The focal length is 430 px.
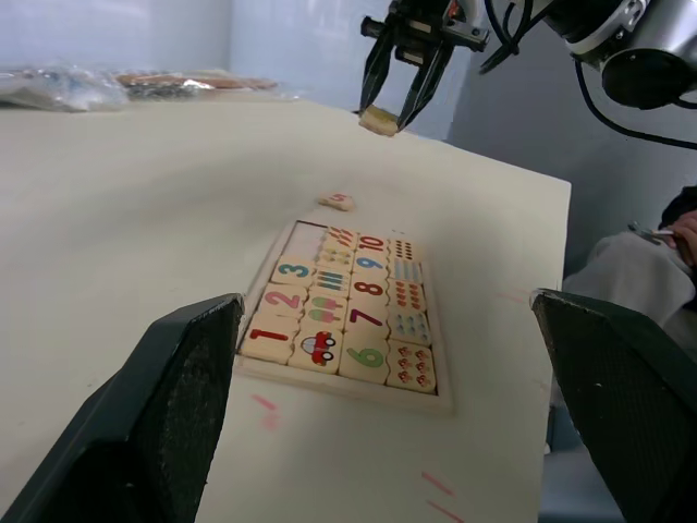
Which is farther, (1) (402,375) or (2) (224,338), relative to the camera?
(1) (402,375)

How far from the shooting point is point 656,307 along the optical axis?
0.686m

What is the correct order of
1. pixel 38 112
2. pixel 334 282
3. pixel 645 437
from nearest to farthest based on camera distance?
pixel 645 437
pixel 334 282
pixel 38 112

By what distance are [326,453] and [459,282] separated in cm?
20.3

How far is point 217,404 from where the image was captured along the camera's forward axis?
0.083 metres

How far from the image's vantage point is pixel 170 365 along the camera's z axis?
0.211ft

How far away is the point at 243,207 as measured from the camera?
39.0 centimetres

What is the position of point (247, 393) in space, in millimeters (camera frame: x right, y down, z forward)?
(-49, 66, 210)

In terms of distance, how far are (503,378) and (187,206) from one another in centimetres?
28.2

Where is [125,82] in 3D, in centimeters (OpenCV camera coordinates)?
(-33.6, -26.6, 64.3)

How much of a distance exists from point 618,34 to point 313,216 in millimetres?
287

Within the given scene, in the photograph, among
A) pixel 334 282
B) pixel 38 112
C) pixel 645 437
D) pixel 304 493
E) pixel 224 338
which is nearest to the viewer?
pixel 645 437

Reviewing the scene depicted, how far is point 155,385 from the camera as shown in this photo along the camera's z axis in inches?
2.38

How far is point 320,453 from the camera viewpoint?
191 mm

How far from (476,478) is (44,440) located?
0.185 m

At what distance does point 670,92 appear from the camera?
329 mm

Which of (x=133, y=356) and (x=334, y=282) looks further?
(x=334, y=282)

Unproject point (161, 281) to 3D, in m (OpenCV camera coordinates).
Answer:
(-0.118, 0.015, 0.271)

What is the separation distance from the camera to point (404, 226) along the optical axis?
43.1 centimetres

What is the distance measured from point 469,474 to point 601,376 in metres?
0.146

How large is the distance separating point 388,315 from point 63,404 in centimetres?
18.5

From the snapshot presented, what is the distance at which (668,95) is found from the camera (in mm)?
331

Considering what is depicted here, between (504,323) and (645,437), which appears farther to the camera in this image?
(504,323)
